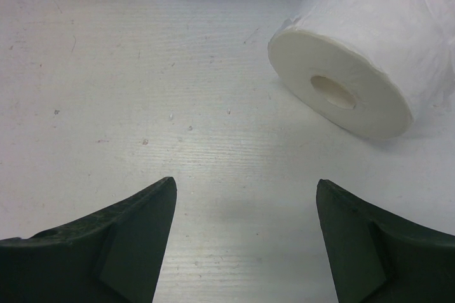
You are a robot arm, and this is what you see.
Estimate the straight-line distance from the gripper tips to the loose white roll at <358, 80>. (Unit: m)

0.087 m

